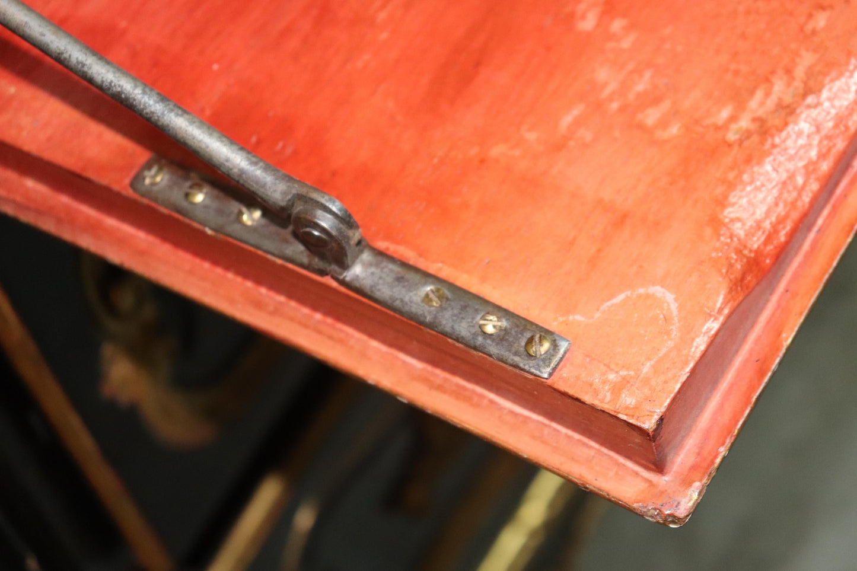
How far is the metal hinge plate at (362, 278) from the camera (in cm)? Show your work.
Endpoints: (141, 171), (561, 361)
Real span: about 15.7 cm
Span in pixels = sqrt((561 - 141)^2 + (361 - 171)^2) = 461 px
Focal length: about 2320 px
Depth = focal length * real span / span in pixels = 2320 * 15.7 / 461 = 79.0 cm
